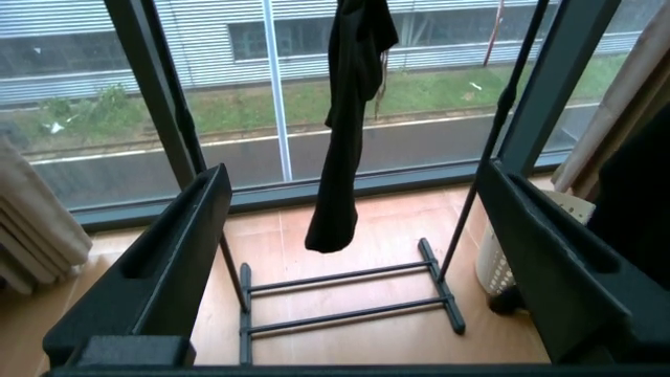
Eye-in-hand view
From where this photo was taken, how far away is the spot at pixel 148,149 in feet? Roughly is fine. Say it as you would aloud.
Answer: five feet
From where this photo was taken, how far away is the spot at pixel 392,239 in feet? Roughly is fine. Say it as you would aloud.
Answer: five feet
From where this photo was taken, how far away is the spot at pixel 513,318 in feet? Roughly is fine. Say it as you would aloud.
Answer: four feet
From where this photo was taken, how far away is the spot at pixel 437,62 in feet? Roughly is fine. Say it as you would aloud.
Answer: five feet
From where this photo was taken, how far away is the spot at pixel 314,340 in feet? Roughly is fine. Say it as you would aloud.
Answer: four feet
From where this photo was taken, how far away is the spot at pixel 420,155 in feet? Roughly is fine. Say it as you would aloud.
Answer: six feet
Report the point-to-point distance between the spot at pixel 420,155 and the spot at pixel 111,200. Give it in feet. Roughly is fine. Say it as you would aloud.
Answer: five feet
